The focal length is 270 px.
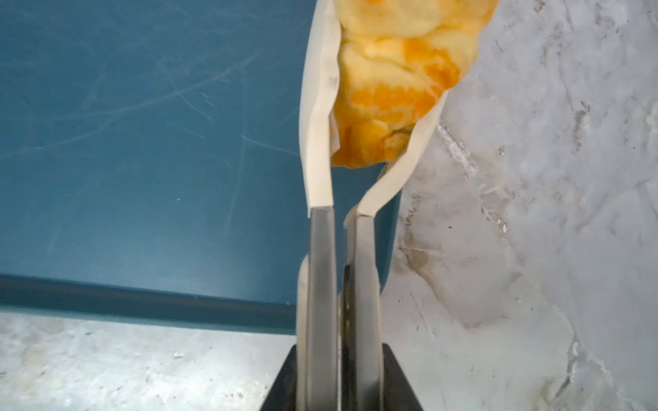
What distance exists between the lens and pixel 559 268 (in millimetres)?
176

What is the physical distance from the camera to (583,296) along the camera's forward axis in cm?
17.9

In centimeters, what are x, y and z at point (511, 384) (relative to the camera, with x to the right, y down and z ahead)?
(11.7, 10.6, 16.7)

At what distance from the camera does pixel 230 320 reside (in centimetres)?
12.7

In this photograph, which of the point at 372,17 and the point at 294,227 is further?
the point at 294,227

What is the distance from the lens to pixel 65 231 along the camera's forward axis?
124 millimetres

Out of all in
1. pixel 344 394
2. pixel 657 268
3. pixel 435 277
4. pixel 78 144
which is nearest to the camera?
pixel 344 394

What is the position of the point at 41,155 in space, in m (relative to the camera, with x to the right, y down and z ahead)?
(-0.123, -0.020, 0.122)

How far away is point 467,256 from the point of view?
0.164 m

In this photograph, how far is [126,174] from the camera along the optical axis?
0.417ft

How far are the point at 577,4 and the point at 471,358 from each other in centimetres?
24.2

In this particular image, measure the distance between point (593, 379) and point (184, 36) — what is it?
12.47 inches

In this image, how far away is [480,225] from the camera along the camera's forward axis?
166 millimetres

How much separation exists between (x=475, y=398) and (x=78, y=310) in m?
0.211

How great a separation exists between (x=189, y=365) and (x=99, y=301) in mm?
48

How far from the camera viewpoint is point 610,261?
0.184 metres

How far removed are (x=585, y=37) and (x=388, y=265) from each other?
21.5 centimetres

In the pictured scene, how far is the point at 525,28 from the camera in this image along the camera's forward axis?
6.96 inches

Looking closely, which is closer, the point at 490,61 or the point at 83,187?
the point at 83,187

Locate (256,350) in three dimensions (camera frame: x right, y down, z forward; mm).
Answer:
(-37, 69, 141)

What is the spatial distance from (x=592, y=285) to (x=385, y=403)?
211 mm

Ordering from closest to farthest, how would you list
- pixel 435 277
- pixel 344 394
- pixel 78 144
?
1. pixel 344 394
2. pixel 78 144
3. pixel 435 277

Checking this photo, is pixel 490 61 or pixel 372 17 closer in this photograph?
pixel 372 17
